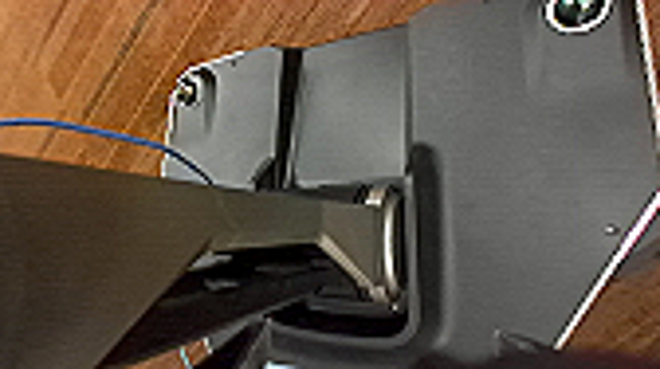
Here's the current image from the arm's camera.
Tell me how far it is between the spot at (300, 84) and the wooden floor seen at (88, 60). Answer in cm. 98.9 centimetres
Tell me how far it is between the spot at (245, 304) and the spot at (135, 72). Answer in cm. 108.8 centimetres
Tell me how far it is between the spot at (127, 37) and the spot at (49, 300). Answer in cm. 120.6 centimetres
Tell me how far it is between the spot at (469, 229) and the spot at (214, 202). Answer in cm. 29.3 centimetres
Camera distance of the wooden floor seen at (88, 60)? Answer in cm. 115.4 centimetres
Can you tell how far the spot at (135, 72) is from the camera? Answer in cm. 106.6 centimetres
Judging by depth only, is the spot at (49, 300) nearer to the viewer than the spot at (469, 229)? Yes
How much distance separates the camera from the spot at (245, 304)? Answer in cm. 21.0 centimetres
